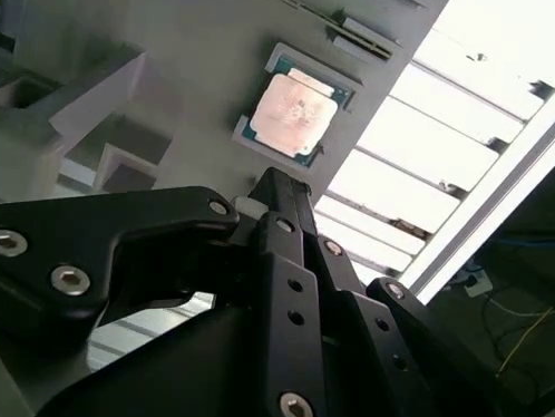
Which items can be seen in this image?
Black gripper, square chip, grey fixture, white slats, screws, cables
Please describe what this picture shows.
A black robotic gripper reaches over a grey fixture holding a square chip, beside a row of bright white slats.
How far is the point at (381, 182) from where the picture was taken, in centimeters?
31.1 centimeters.
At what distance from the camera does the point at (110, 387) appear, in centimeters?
6.0 centimeters.
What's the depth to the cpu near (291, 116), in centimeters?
26.6 centimeters.
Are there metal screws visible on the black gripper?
Yes, there are.
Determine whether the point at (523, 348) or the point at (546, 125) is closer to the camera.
The point at (546, 125).
